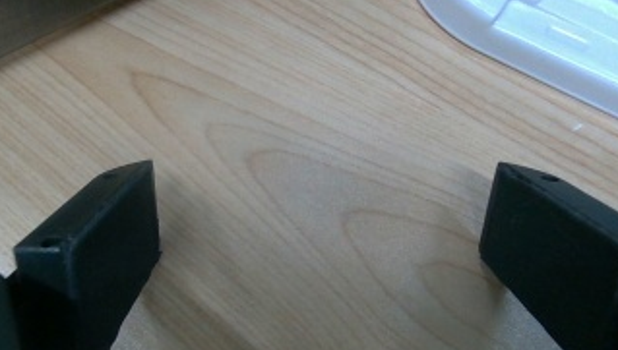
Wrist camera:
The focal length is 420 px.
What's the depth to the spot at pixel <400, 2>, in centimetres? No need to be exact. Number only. 14
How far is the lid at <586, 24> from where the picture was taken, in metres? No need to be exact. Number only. 0.13
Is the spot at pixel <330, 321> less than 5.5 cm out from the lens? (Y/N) N
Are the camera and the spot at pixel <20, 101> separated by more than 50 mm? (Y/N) Y
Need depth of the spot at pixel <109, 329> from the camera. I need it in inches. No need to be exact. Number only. 3
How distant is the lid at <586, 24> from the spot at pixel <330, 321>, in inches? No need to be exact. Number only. 4
